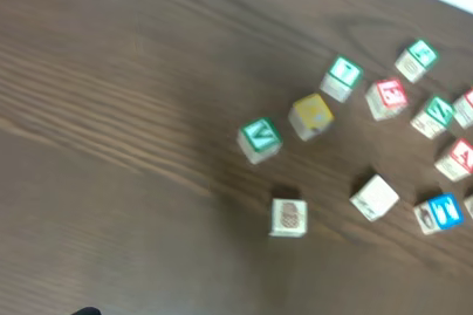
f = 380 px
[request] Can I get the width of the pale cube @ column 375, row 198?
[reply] 3.7 cm
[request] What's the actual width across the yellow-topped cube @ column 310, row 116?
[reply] 3.9 cm
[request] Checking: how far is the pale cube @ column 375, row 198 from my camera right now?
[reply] 37.2 cm
